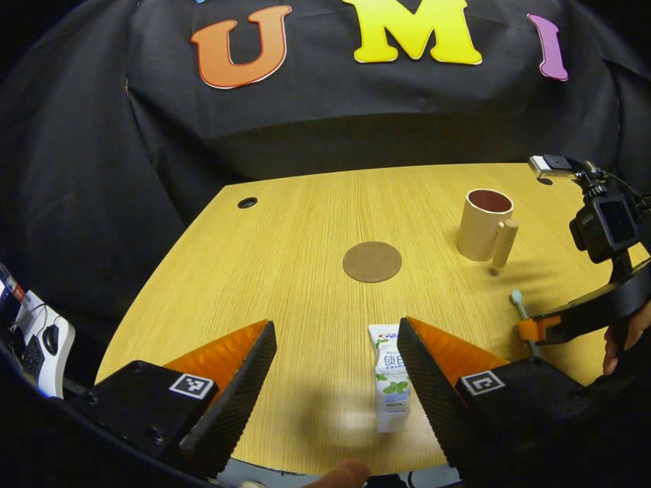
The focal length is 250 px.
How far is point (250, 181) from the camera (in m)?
0.636
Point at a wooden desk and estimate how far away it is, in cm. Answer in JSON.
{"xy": [294, 251], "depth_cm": 37.0}
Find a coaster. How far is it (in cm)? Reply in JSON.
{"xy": [373, 261], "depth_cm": 32.7}
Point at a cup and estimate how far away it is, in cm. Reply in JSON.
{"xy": [487, 215], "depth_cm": 26.2}
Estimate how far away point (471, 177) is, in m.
0.492
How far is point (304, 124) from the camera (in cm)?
54.5
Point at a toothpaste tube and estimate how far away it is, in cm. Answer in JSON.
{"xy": [391, 386], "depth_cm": 18.1}
